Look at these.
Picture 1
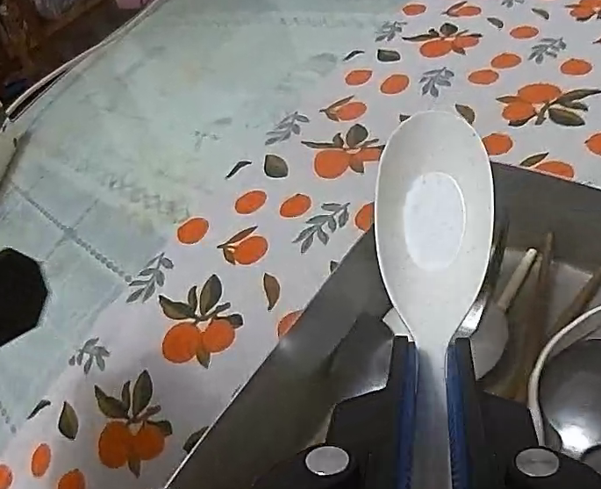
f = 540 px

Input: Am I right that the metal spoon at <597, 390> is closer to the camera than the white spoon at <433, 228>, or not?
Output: no
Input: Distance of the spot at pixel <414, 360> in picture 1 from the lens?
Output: 0.116 m
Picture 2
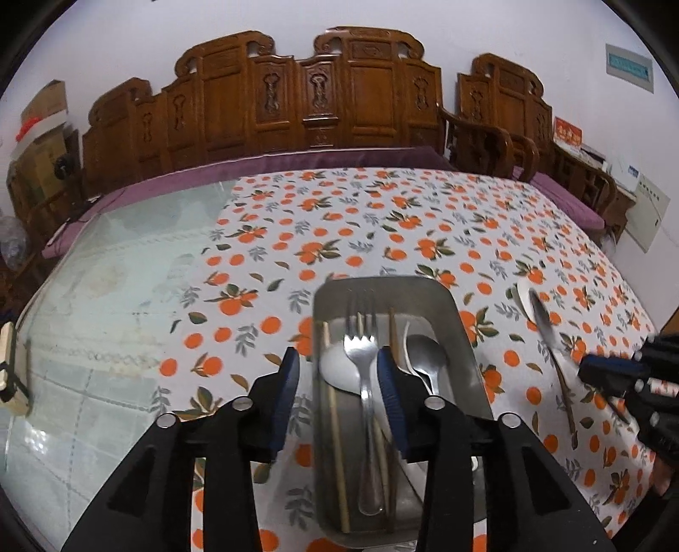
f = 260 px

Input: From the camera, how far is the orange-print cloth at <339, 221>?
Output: 0.401 m
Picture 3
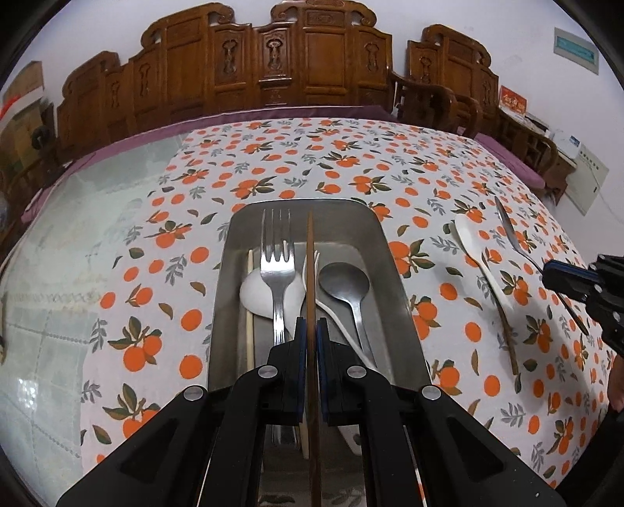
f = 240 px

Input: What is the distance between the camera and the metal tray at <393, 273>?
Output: 0.166 m
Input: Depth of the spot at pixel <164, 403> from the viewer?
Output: 0.138 m
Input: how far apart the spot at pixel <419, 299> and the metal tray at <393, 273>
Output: 0.063 m
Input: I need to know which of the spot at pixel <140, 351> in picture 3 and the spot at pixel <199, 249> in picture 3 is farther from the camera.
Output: the spot at pixel <199, 249> in picture 3
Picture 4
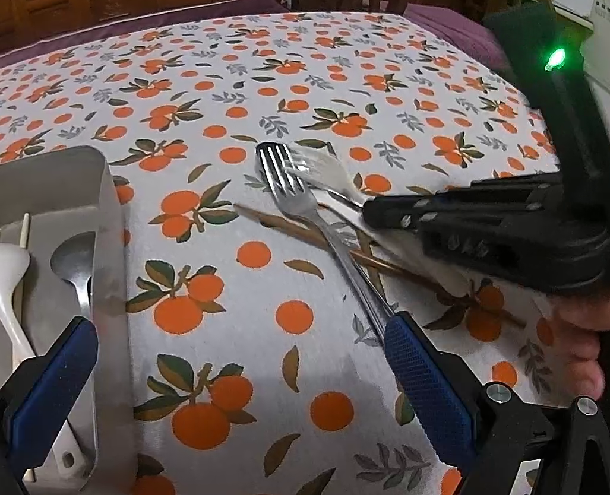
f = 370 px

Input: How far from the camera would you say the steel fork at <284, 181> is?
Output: 0.254 m
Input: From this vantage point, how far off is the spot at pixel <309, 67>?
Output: 0.408 m
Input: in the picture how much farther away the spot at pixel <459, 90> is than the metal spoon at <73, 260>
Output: 0.221 m
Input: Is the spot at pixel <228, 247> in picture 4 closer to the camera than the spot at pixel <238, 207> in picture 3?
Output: yes
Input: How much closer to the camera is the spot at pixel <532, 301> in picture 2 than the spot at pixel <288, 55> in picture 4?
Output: 0.156 m
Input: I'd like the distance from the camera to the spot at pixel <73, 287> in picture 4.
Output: 0.190 m
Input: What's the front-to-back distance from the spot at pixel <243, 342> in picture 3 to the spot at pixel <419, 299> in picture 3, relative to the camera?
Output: 0.031 m
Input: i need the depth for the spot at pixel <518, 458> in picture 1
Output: 0.075 m
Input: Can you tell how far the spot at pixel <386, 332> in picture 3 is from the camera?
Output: 0.179 m
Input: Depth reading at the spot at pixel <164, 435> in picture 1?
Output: 0.251 m
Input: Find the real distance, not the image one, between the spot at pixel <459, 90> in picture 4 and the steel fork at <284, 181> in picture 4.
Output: 0.314 m
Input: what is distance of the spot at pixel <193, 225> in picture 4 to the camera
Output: 0.234 m
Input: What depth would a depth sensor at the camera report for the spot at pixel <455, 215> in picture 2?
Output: 0.423 m
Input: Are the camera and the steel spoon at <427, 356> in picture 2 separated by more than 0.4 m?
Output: no
